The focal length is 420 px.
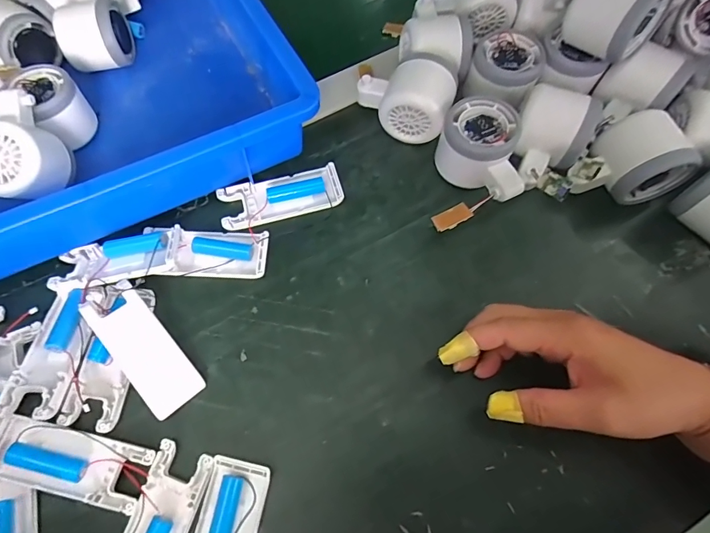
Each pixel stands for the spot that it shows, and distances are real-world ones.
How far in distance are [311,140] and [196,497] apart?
30.8cm

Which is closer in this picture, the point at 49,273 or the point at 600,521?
the point at 600,521

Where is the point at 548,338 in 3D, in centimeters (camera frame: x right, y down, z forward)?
(11.7, 4.3, 26.8)

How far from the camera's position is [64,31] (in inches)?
14.58

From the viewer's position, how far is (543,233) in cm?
35.4

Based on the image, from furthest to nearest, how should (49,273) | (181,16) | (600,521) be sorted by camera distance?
(181,16) → (49,273) → (600,521)

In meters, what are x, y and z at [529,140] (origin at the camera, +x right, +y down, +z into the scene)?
(0.142, -0.105, 0.362)

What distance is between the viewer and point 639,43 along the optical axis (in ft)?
1.18

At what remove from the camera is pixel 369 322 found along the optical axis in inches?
12.99

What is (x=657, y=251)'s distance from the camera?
36.0 centimetres

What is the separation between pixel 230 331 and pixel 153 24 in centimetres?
35.1

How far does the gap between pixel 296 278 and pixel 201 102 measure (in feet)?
0.70

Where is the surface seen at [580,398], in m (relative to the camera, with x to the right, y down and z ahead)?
(0.128, 0.075, 0.253)

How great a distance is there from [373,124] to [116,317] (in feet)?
0.90

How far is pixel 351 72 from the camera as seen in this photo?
1.387 feet

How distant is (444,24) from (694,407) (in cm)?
33.5

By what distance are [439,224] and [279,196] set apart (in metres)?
0.14

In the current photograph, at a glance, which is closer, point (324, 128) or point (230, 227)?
point (230, 227)

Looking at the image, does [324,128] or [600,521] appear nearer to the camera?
[600,521]

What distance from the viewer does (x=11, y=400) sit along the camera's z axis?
0.27 m

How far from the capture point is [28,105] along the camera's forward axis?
1.028 ft

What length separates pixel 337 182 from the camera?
0.37m

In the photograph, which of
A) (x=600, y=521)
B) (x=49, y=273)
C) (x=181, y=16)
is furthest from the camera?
(x=181, y=16)
